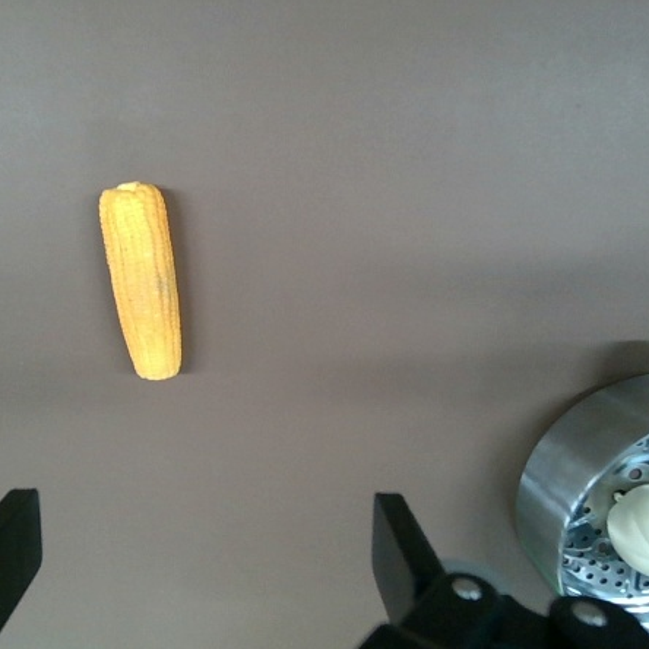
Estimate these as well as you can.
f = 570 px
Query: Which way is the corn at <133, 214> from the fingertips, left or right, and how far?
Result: About 7.1 centimeters to the left.
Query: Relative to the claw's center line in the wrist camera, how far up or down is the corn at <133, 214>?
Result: Move 9.3 centimeters up.
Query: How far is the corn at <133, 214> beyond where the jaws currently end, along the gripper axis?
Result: Approx. 26.1 centimeters.
